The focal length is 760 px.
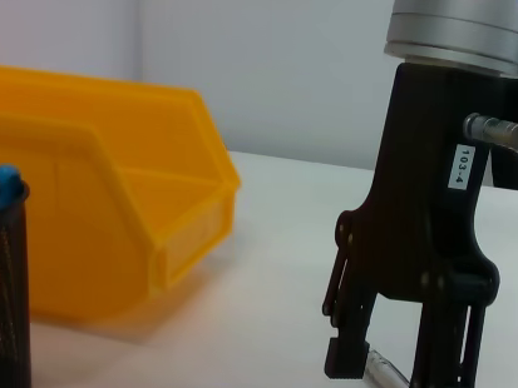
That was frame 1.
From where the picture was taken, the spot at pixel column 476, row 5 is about 10.4 in away.
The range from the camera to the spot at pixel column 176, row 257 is 17.5 in.
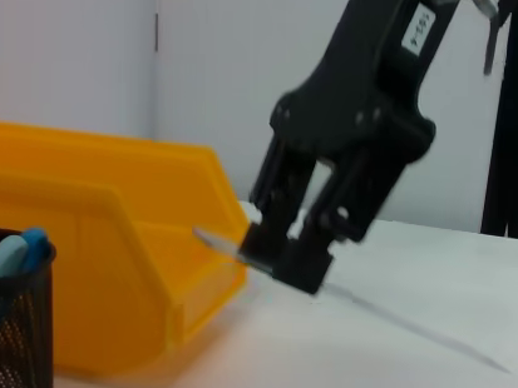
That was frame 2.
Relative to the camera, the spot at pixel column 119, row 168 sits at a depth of 21.9 in.
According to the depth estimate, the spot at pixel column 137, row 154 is 21.7 in from the camera.
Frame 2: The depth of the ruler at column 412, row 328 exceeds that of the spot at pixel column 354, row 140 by 9.0 in.
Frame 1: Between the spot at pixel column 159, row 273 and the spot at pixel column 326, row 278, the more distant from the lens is the spot at pixel column 326, row 278.
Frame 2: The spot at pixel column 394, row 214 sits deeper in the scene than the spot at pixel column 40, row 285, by 20.9 in.
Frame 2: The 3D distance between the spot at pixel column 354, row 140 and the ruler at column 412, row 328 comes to 10.6 in.
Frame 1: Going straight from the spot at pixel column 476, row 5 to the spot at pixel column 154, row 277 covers 9.2 in.
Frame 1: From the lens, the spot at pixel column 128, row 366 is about 16.1 in away.
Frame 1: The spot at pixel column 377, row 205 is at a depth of 12.0 in.
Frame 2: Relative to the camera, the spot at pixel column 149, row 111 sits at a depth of 37.0 in.
